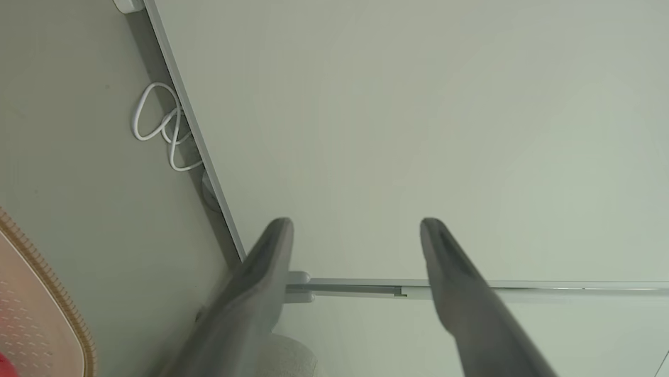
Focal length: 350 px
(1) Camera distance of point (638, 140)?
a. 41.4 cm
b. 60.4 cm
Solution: b. 60.4 cm
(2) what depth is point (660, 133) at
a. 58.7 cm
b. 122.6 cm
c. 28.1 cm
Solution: a. 58.7 cm
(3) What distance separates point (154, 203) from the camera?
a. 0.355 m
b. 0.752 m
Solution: b. 0.752 m
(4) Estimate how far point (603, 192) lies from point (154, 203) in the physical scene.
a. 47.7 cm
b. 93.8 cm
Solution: b. 93.8 cm
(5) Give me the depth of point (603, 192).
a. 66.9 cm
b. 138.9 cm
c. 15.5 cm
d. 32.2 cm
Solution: a. 66.9 cm
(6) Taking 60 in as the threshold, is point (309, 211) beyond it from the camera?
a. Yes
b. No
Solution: b. No
